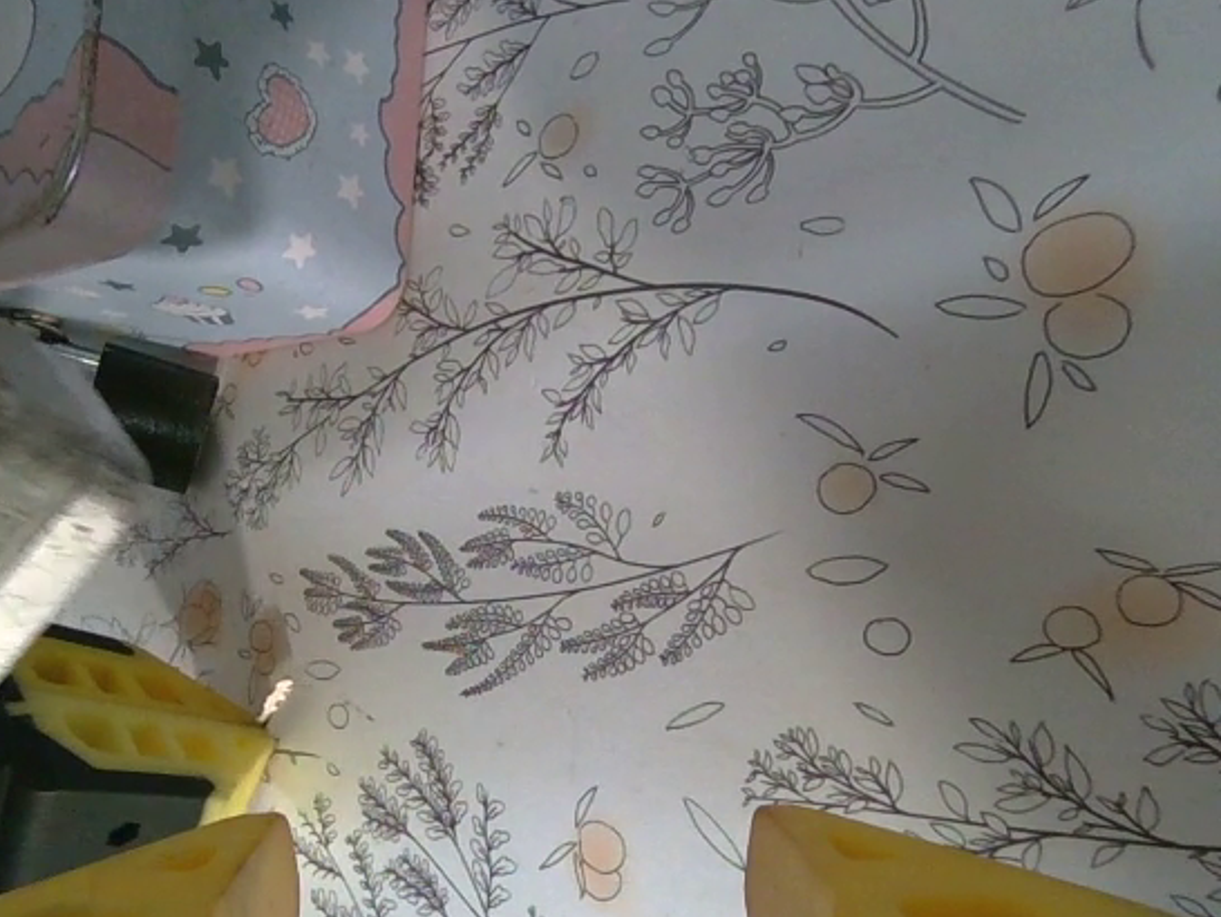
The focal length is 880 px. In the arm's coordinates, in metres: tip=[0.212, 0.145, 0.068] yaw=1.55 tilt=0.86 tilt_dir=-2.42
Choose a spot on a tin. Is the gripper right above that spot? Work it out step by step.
Tin: pixel (238, 121)
Spot straight below the gripper: (740, 789)
Error right in the image: about -0.064 m
Error up in the image: about 0.116 m
Image right, in the arm's axes = (cos(yaw), sin(yaw)) = (cos(1.55), sin(1.55)) = (0.021, 1.000)
Image up, in the arm's axes = (-sin(yaw), cos(yaw)) = (-1.000, 0.021)
Move = error right * image right + error up * image up = -0.064 * (0.021, 1.000) + 0.116 * (-1.000, 0.021) = (-0.117, -0.062) m
Target = tip + move = (0.212, 0.145) + (-0.117, -0.062) = (0.095, 0.083) m
Distance to move = sqrt((-0.117)^2 + (-0.062)^2) = 0.132 m
Lined up (within 0.02 m)? 0.132 >= 0.02, so no
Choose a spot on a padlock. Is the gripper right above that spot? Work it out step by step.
Padlock: pixel (159, 412)
Spot straight below the gripper: (740, 789)
Error right in the image: about -0.136 m
Error up in the image: about 0.082 m
Image right, in the arm's axes = (cos(yaw), sin(yaw)) = (cos(1.55), sin(1.55)) = (0.021, 1.000)
Image up, in the arm's axes = (-sin(yaw), cos(yaw)) = (-1.000, 0.021)
Move = error right * image right + error up * image up = -0.136 * (0.021, 1.000) + 0.082 * (-1.000, 0.021) = (-0.085, -0.134) m
Target = tip + move = (0.212, 0.145) + (-0.085, -0.134) = (0.127, 0.011) m
Distance to move = sqrt((-0.085)^2 + (-0.134)^2) = 0.159 m
Lined up (within 0.02 m)? 0.159 >= 0.02, so no
